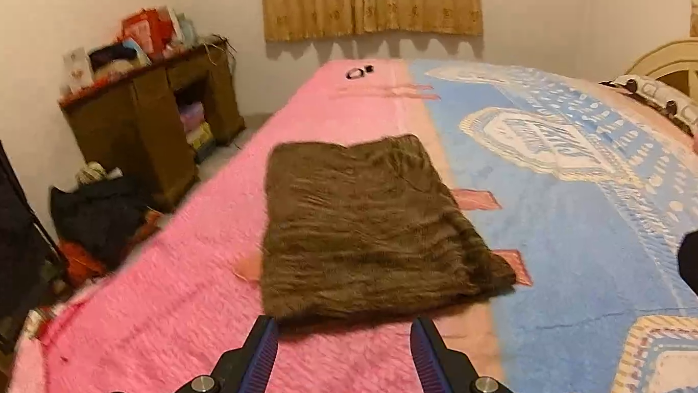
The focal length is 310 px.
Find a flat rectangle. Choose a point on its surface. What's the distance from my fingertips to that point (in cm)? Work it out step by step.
Where the fingertips would meet: pixel (339, 322), depth ≈ 13.1 cm
Flat rectangle: pixel (370, 228), depth ≈ 25.7 cm
Forward = object depth − fingertip depth = 25.7 − 13.1 = 12.6 cm
Right of the fingertips ≈ 2.5 cm
Down from the fingertips ≈ -4.5 cm
Total distance = √(forward² + right² + down²) = √(12.6² + 2.5² + (-4.5)²) = 13.6 cm
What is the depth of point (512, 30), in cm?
157.3
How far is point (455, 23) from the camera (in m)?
1.610
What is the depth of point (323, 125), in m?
0.527
